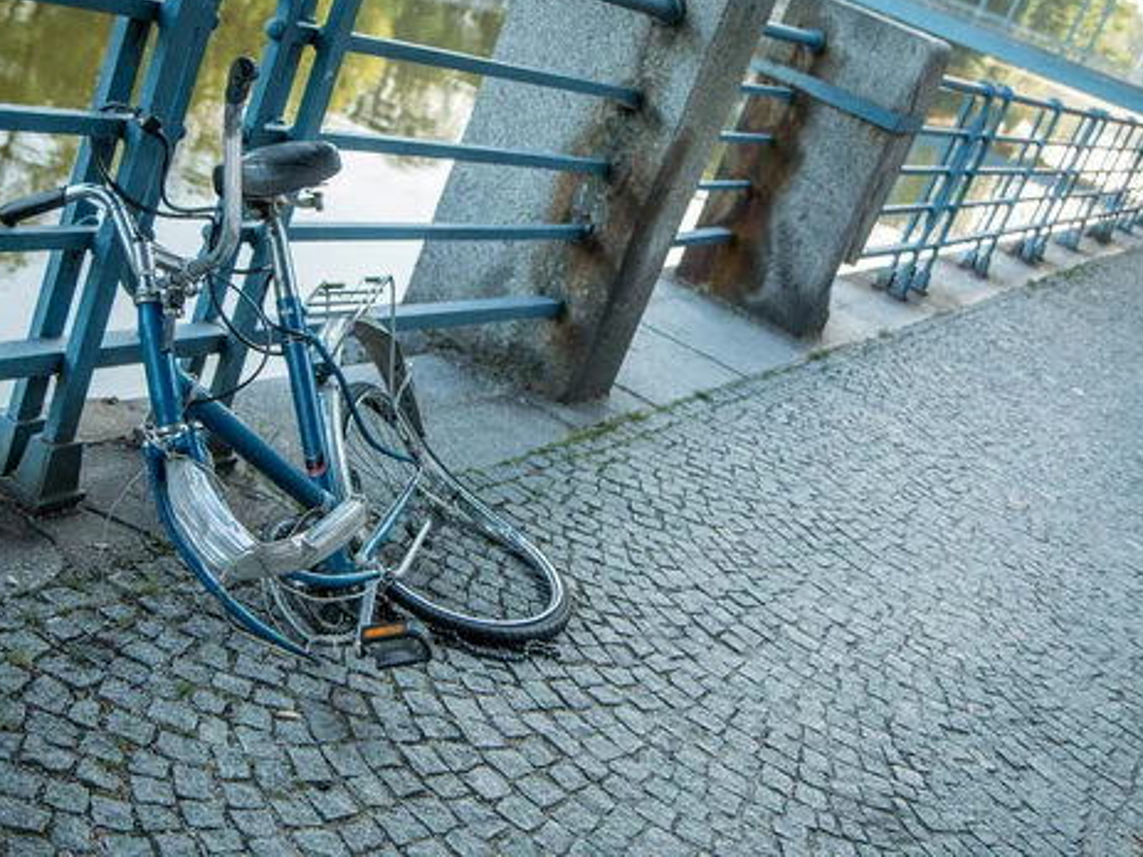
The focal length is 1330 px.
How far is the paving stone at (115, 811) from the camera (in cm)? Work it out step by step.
Endpoints: (91, 810), (134, 820)
Real size ≈ 7.7 cm
Apparent size = √((134 − 91)² + (820 − 810)²) = 44 px
Distance = focal length × real size / apparent size = 1330 × 7.7 / 44 = 232.8 cm
